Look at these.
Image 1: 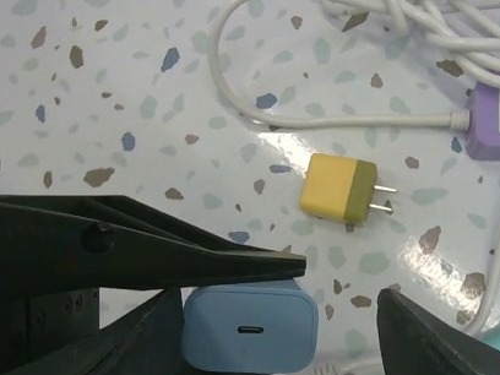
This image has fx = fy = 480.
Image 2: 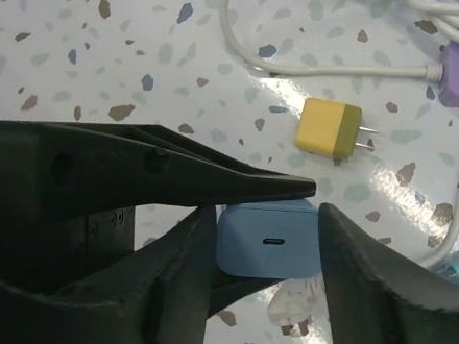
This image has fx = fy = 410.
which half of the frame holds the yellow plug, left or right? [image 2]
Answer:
Right
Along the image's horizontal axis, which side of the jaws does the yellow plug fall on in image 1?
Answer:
Right
